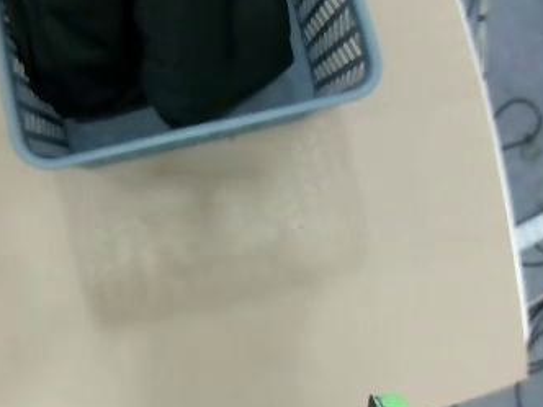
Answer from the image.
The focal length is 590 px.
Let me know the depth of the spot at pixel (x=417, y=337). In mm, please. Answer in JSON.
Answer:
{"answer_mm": 484}
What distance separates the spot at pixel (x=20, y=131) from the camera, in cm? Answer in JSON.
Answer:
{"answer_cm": 32.1}
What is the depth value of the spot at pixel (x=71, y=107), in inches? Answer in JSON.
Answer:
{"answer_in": 14.9}
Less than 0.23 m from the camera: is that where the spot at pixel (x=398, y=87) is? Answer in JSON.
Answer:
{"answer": false}
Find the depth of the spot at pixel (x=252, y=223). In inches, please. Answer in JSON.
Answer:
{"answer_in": 18.3}
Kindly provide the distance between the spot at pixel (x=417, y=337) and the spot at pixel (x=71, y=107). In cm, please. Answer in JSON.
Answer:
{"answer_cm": 32.8}
